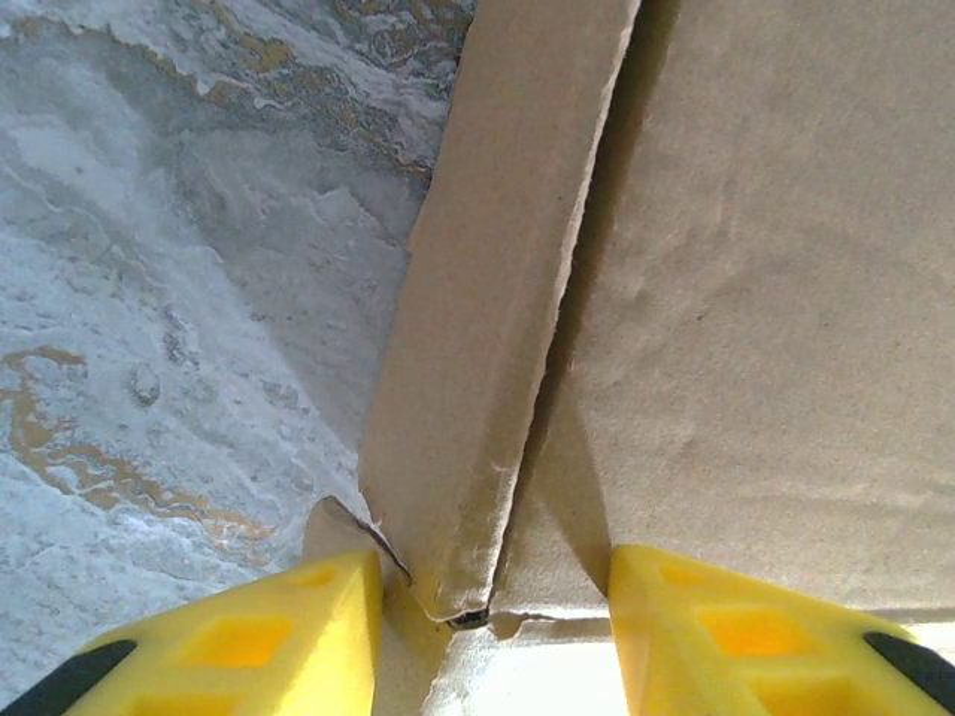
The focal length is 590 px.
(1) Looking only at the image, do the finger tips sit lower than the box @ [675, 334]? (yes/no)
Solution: yes
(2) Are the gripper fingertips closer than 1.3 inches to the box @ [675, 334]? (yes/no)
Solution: no
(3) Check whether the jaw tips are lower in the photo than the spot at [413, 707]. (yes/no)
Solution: no
